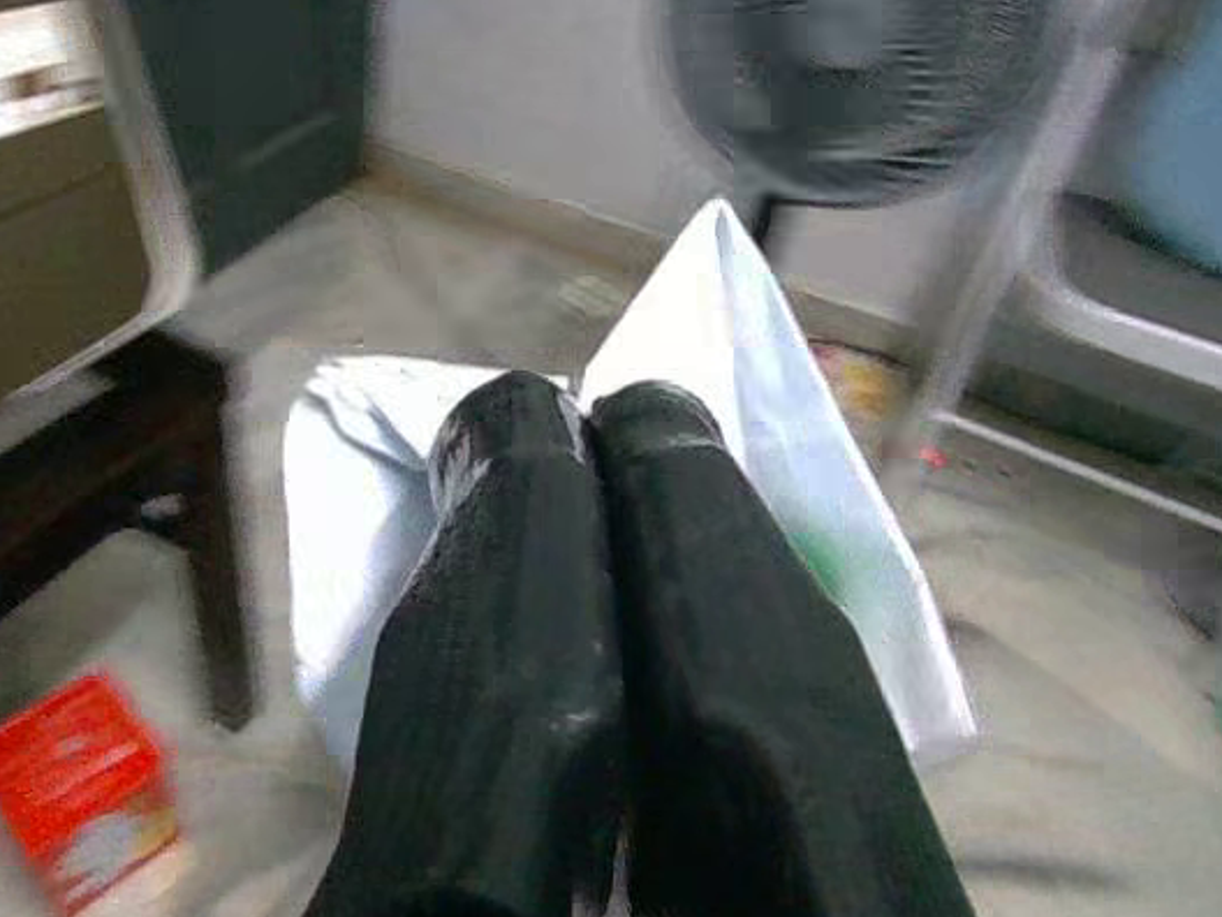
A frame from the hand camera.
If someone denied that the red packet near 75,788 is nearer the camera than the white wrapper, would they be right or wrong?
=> right
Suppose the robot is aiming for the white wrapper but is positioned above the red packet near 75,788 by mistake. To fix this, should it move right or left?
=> right
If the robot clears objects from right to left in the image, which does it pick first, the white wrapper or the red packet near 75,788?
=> the white wrapper
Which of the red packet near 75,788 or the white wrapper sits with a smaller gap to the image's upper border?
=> the white wrapper
